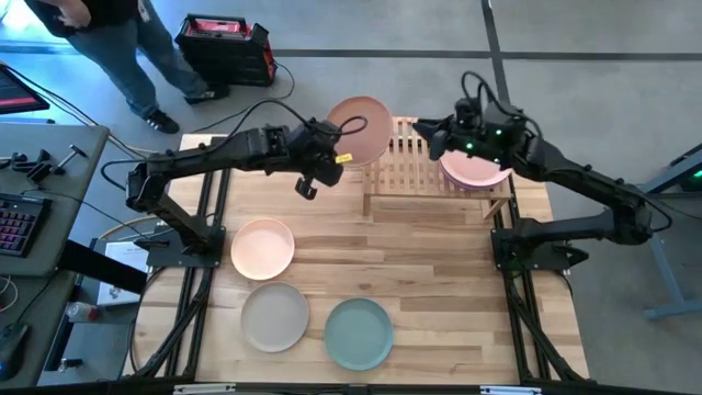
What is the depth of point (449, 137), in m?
0.690
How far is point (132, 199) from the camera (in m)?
0.671
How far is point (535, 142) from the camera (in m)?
0.670
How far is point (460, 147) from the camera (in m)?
0.728
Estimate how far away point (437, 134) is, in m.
0.675
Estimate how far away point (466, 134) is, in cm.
71.2
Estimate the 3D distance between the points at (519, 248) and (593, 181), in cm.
31.3
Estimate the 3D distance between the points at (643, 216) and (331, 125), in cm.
64.9
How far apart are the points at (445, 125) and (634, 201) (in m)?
0.376
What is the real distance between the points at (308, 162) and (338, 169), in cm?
6.5
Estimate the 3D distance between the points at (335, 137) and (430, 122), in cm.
21.7
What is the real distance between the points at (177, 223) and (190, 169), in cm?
24.1
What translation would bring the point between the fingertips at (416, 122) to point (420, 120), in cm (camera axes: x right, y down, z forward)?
1.1, -0.6, 0.5
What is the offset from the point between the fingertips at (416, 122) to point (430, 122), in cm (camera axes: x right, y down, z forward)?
3.1, 0.1, -0.4
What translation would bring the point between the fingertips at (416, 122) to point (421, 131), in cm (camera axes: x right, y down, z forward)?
0.7, 2.4, -2.4
